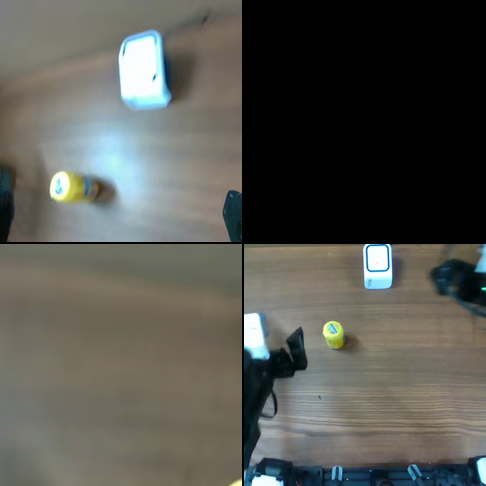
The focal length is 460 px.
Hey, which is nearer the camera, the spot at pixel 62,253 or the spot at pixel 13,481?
It looks like the spot at pixel 13,481 is nearer.

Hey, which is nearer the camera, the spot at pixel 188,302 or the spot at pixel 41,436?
It looks like the spot at pixel 41,436 is nearer.

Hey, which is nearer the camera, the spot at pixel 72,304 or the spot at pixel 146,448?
It looks like the spot at pixel 146,448 is nearer.

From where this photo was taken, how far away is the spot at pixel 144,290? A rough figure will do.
Around 25 in.

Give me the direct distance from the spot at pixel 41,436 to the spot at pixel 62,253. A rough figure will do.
My estimate is 11 in.

